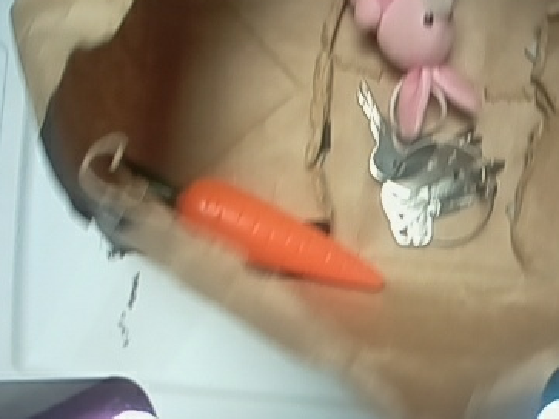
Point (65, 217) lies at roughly twenty-six centimetres from the camera.
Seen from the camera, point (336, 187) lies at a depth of twenty-five centimetres.
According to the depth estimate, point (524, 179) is twenty-four centimetres from the camera.
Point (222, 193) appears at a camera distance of twenty-three centimetres.
